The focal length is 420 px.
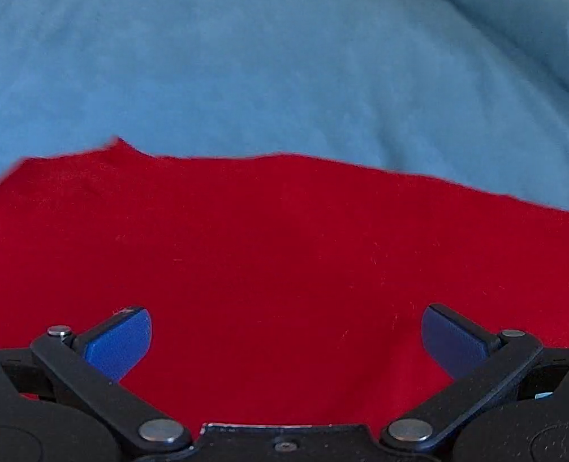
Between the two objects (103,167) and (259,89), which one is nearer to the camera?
(103,167)

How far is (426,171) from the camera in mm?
278

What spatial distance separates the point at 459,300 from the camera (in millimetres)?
212

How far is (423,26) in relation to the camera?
0.420 meters

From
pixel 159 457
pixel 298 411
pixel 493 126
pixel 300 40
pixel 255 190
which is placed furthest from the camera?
pixel 300 40

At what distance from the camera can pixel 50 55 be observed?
40.4cm

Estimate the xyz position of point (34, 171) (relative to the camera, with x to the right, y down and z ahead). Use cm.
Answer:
(-19.1, -4.4, 27.7)

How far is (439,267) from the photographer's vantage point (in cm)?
22.5

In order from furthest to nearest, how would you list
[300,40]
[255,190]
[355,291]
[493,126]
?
[300,40], [493,126], [255,190], [355,291]

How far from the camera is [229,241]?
23.7cm

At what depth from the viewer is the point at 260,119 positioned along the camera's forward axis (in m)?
0.315

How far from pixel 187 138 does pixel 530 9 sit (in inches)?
15.79

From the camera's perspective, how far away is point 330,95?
0.337 m

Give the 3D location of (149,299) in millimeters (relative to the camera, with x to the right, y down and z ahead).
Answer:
(-72, 37, 213)

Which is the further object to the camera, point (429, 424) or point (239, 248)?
point (239, 248)

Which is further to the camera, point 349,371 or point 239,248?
point 239,248

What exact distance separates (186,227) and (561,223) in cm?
24.9

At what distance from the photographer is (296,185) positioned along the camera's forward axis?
266 millimetres

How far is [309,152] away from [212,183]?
0.237 ft

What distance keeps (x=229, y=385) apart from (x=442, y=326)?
10.4 cm

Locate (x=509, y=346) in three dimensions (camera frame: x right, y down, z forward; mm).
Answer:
(53, 28, 86)

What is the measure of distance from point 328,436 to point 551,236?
24.6 centimetres

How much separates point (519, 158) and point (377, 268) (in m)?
0.165
